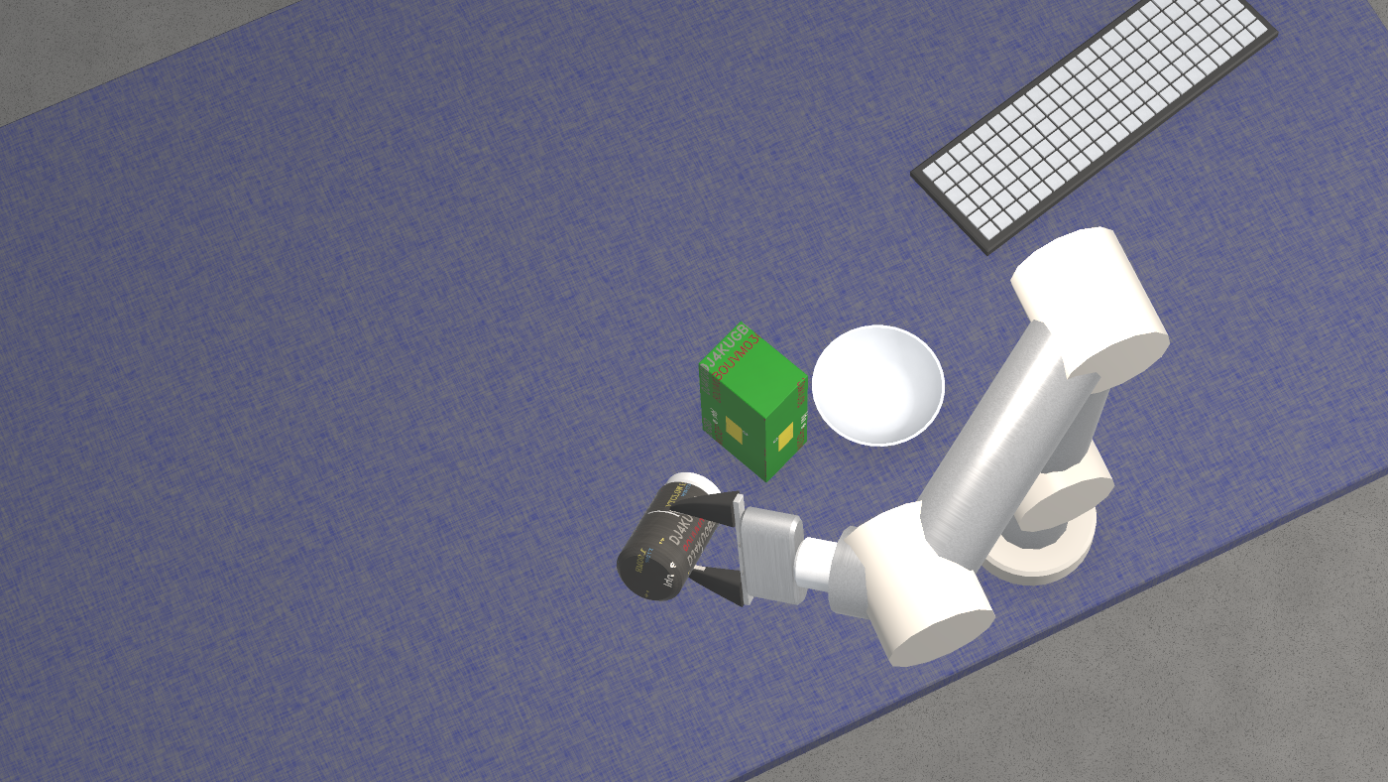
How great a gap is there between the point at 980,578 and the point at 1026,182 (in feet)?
1.516

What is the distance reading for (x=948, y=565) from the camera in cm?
263.7

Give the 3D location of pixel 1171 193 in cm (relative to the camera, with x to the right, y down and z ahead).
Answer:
(52.7, -21.8, 329.3)

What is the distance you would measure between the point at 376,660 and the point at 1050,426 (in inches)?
32.57

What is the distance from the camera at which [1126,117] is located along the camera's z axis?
3.317 metres

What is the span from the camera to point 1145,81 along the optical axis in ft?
10.942

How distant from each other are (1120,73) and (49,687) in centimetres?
134.6

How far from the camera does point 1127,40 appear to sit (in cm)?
335.5

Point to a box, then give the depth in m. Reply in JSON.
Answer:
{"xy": [753, 401], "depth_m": 3.017}

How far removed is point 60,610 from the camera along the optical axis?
3130 mm

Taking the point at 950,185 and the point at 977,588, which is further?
the point at 950,185

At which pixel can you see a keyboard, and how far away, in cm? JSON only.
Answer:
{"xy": [1087, 112], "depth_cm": 332.1}

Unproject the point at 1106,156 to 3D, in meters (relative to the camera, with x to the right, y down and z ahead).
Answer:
(0.457, -0.259, 3.298)

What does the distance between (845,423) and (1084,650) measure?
0.746 meters

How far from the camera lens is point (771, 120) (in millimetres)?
3344

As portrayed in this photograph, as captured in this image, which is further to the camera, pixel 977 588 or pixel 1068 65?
pixel 1068 65

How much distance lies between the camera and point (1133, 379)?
3203 mm

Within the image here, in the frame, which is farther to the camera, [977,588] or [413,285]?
[413,285]

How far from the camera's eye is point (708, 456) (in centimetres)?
318.1
